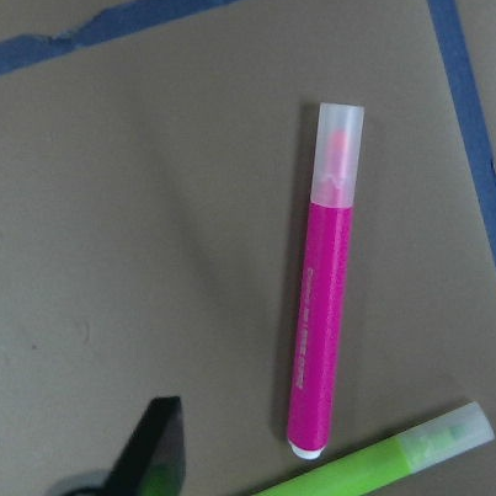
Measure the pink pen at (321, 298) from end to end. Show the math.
Real size ≈ 13.1 cm
Edge pixels: (304, 458), (342, 104)
Apparent size = √((342 - 304)² + (458 - 104)²) = 356 px
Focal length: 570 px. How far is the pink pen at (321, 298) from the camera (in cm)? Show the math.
Depth = focal length × real size / apparent size = 570 × 13.1 / 356 = 21.0 cm
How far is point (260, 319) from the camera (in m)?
0.213
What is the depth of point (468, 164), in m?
0.212
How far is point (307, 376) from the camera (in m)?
0.207
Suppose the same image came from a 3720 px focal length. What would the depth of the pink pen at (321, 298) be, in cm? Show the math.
Depth = focal length × real size / apparent size = 3720 × 13.1 / 356 = 136.9 cm
